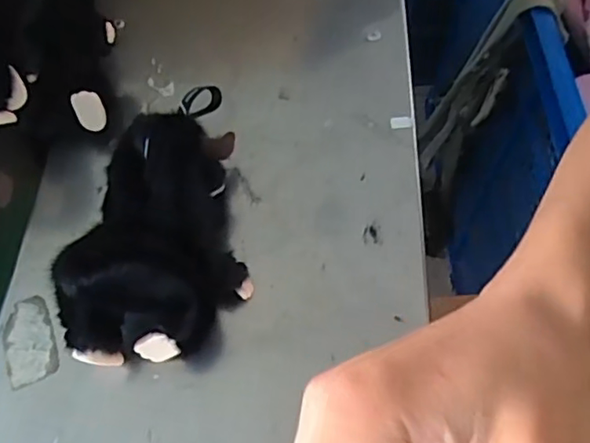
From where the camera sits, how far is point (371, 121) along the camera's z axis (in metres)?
0.392

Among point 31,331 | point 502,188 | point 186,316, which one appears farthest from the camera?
point 502,188

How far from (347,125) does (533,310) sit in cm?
21.9

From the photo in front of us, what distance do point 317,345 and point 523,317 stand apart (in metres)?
0.140

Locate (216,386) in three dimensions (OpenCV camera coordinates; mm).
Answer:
(-41, 86, 304)

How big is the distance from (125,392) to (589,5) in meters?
0.709

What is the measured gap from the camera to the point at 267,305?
0.327m

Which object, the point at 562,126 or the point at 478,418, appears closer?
the point at 478,418

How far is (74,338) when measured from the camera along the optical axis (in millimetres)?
283

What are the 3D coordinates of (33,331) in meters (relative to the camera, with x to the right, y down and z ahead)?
(-0.145, 0.061, 0.318)

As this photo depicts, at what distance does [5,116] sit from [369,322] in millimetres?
241

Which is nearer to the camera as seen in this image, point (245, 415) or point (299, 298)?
point (245, 415)

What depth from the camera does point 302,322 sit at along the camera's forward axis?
0.323 meters

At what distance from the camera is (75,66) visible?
0.375 meters

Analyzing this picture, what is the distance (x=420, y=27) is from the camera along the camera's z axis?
1.156m

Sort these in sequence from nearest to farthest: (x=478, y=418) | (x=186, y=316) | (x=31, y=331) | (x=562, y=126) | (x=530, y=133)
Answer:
1. (x=478, y=418)
2. (x=186, y=316)
3. (x=31, y=331)
4. (x=562, y=126)
5. (x=530, y=133)

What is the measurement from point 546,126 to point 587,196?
0.478 meters

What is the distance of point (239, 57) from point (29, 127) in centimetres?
34.4

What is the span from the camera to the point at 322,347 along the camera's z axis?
314 millimetres

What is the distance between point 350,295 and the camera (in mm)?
331

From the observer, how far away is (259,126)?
382 millimetres

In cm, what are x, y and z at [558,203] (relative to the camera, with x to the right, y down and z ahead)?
(11.6, -0.8, 26.6)

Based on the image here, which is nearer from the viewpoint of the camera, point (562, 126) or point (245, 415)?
point (245, 415)
